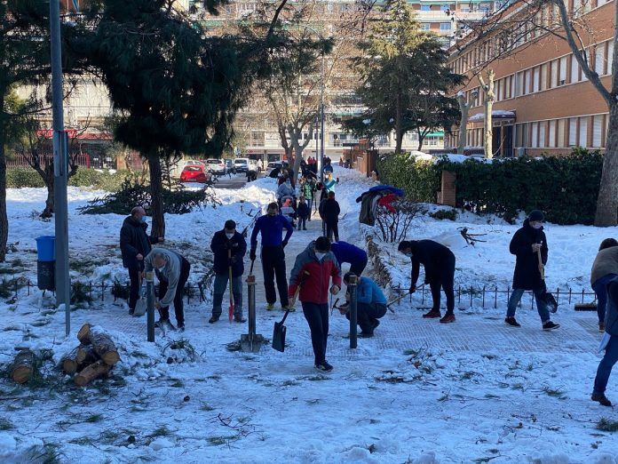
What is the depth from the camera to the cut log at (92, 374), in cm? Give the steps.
Opposite edges: (74, 383), (109, 365)
Physical size parallel to the image plane ≈ 39.9 cm
Size in the image = √((109 - 74)² + (383 - 365)²) = 39 px
Focal length ≈ 730 px
Distance from the camera = focal length × physical size / size in the image = 730 × 39.9 / 39 = 746.8 cm
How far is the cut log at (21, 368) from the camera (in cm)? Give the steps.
Opposite edges: (23, 349), (23, 384)
Physical size parallel to the image plane ≈ 33.8 cm
Size in the image = 384 - 349 = 35 px
Distance from the camera = focal length × physical size / size in the image = 730 × 33.8 / 35 = 705.0 cm
